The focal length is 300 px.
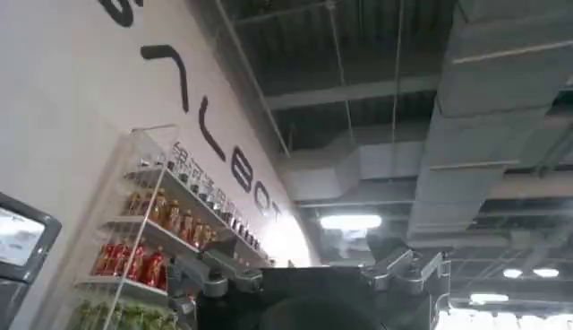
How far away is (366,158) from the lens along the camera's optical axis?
4940mm

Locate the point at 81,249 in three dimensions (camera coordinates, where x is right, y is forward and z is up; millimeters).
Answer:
(-1179, 1661, -445)

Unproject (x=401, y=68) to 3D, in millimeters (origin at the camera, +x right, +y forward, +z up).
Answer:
(1392, 3687, 1273)

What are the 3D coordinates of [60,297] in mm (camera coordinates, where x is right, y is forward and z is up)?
(-1203, 1535, -660)

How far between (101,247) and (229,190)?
192.2 centimetres

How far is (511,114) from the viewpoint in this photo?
301.5 centimetres

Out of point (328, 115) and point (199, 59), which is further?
point (328, 115)

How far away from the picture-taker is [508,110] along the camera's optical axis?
297.2cm

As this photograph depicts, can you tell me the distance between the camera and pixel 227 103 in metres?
3.66

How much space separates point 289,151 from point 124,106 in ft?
11.49

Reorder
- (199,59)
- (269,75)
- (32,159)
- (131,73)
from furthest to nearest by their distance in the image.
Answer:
(269,75)
(199,59)
(131,73)
(32,159)

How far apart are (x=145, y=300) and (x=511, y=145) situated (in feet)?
13.14

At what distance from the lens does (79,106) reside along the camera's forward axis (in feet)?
5.72

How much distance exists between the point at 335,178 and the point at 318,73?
1.82 meters

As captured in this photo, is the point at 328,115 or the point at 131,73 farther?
the point at 328,115

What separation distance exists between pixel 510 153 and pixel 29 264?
4.41 m

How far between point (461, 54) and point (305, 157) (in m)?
3.04

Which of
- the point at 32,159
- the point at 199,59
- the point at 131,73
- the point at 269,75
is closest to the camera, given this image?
the point at 32,159

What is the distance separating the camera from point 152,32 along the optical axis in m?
2.42

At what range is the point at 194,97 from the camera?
295.8 cm

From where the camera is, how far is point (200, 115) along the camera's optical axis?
9.938 feet

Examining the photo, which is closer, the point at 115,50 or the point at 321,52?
the point at 115,50

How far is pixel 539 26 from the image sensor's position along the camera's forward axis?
2.21 metres
